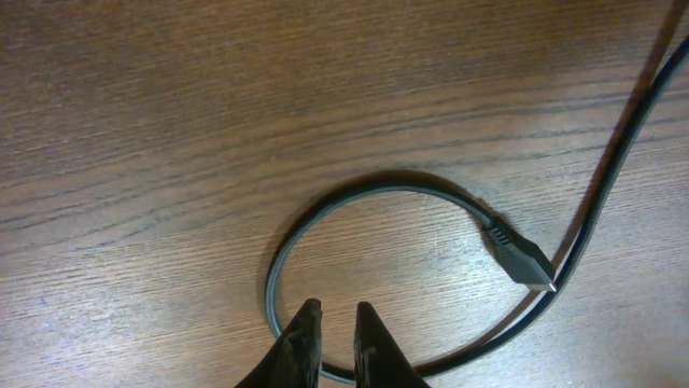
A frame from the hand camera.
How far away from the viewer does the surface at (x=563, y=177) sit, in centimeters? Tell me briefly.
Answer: 17.1 centimeters or so.
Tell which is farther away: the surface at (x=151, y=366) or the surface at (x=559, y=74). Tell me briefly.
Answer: The farther one is the surface at (x=151, y=366).
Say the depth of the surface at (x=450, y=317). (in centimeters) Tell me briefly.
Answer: 19.9 centimeters, roughly.
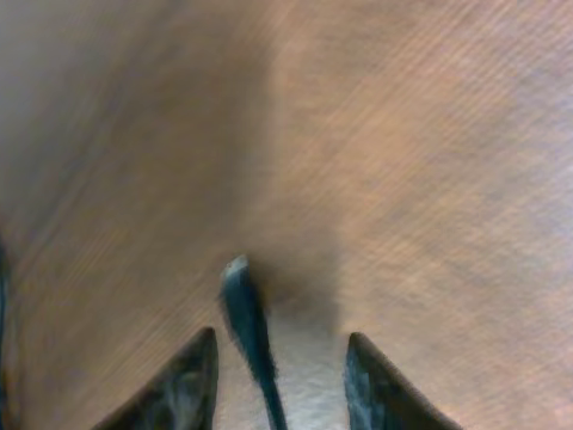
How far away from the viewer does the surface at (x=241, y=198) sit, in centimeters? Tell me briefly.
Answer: 14.9 centimeters or so.
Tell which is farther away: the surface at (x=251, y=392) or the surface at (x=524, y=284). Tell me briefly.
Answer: The farther one is the surface at (x=251, y=392).
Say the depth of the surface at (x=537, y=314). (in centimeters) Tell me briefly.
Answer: 11.5 centimeters, roughly.
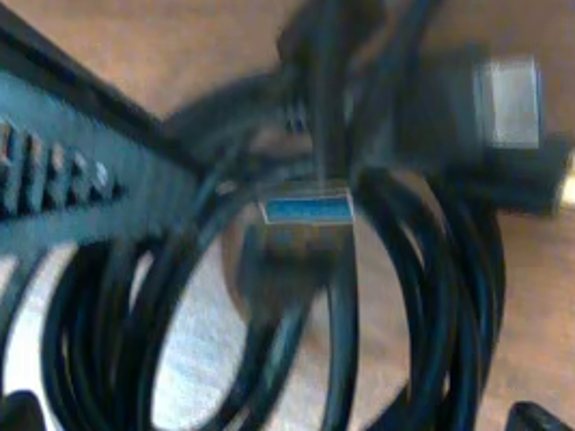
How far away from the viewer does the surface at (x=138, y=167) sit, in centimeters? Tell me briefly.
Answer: 15.2 centimeters or so.
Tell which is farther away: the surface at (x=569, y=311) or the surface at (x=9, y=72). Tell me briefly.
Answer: The farther one is the surface at (x=569, y=311).
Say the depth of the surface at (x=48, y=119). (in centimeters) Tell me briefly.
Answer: 14.0 centimeters, roughly.
